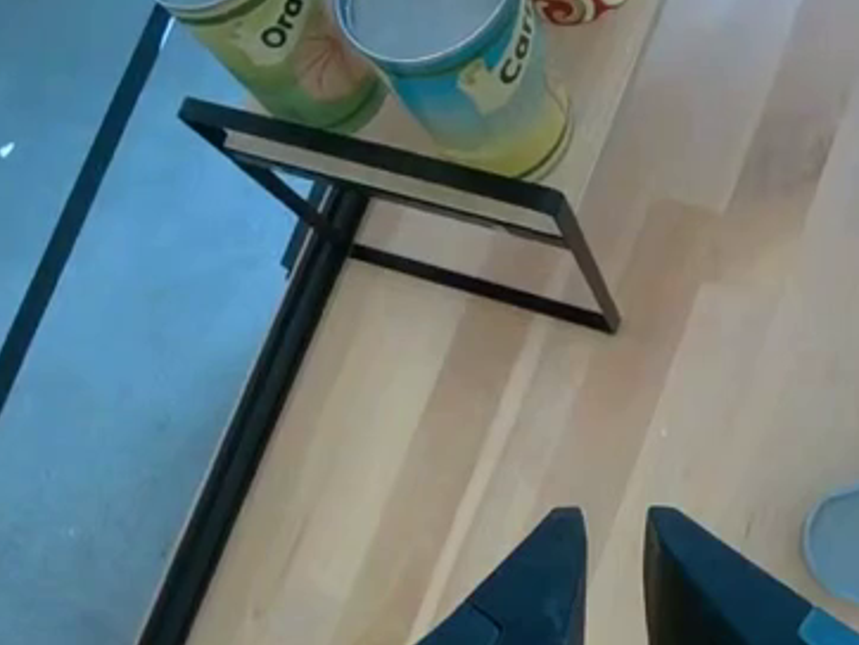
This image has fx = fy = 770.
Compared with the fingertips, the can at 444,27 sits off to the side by 1.7 in left.
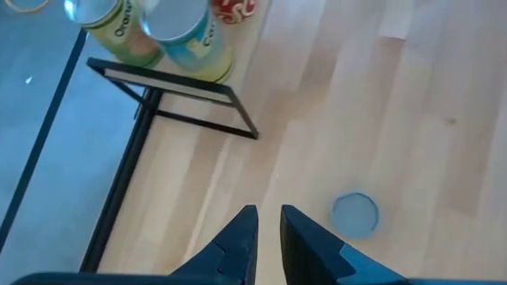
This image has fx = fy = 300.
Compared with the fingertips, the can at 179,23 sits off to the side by 2.7 in left.
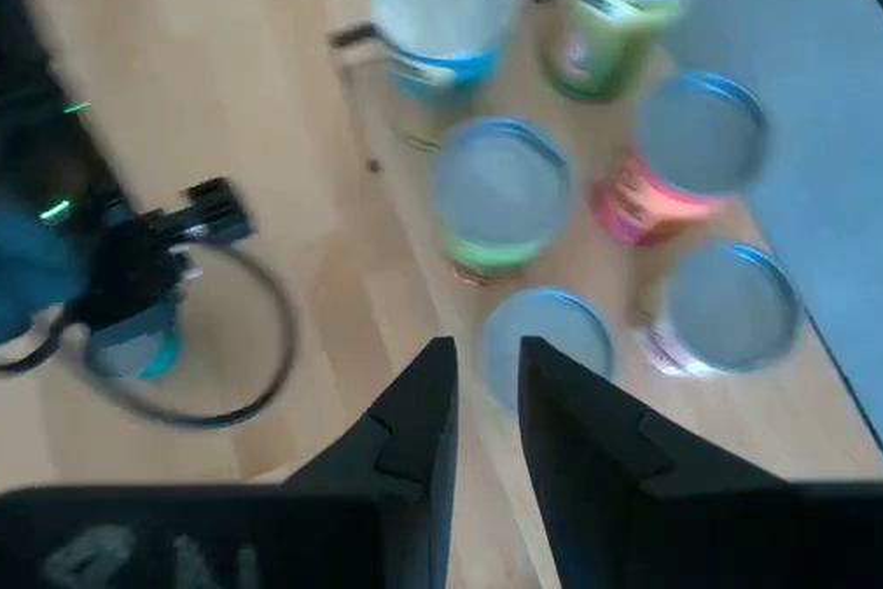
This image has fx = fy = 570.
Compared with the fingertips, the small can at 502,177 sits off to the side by 1.0 in right.
